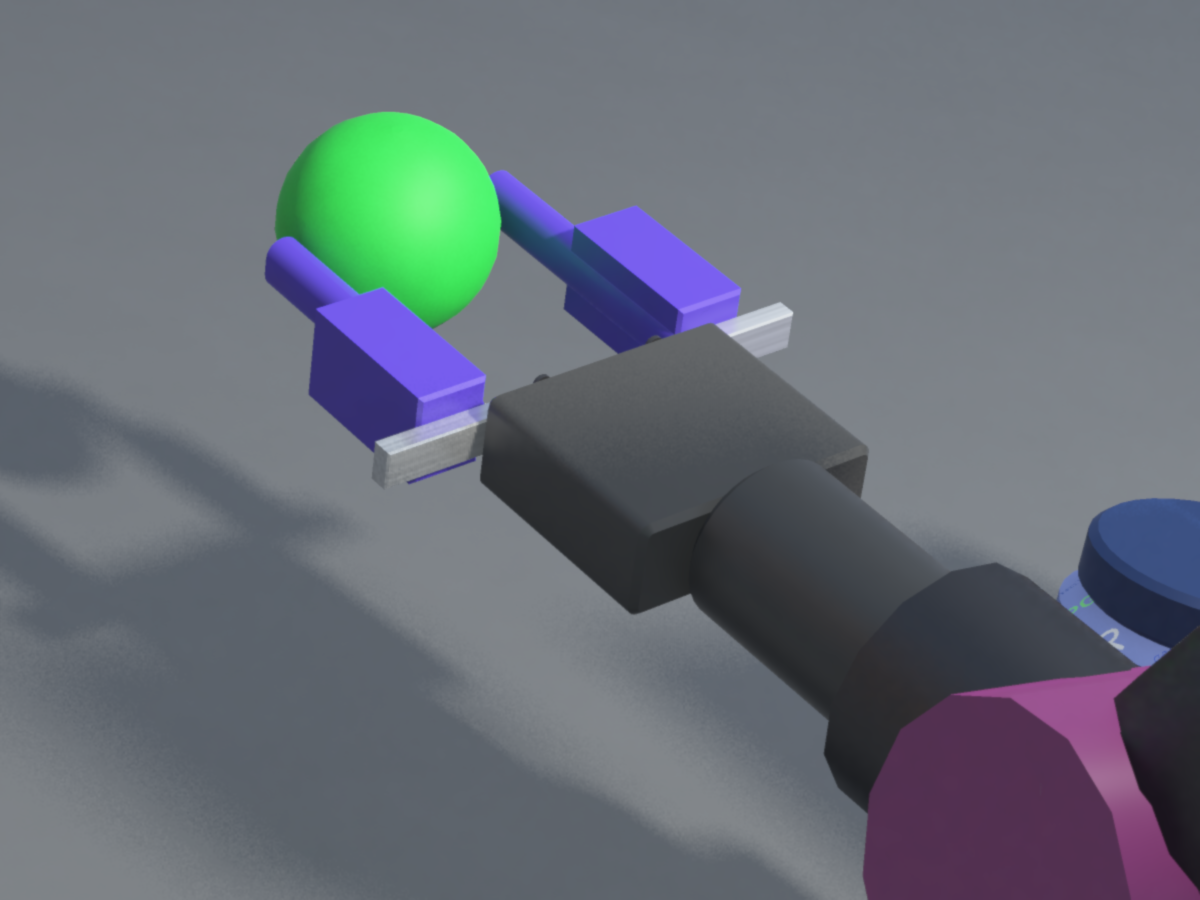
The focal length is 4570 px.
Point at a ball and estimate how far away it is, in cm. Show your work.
Pixel: (395, 211)
Opposite edges: (306, 148), (490, 269)
Size in pixels = sqrt((490 - 306)^2 + (269 - 148)^2) = 220 px
Actual size ≈ 5.5 cm
Depth = focal length * actual size / size in pixels = 4570 * 5.5 / 220 = 114.2 cm
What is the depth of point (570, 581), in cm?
128.3
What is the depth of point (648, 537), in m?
1.038
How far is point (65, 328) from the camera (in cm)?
138.0
